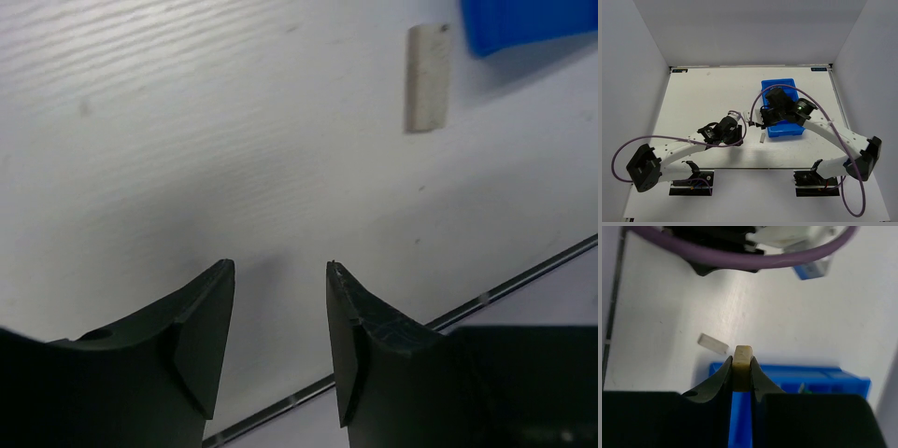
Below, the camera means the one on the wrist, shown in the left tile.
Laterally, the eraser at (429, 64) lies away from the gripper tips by 0.078m to the right.
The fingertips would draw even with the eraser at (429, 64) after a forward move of 0.109m.
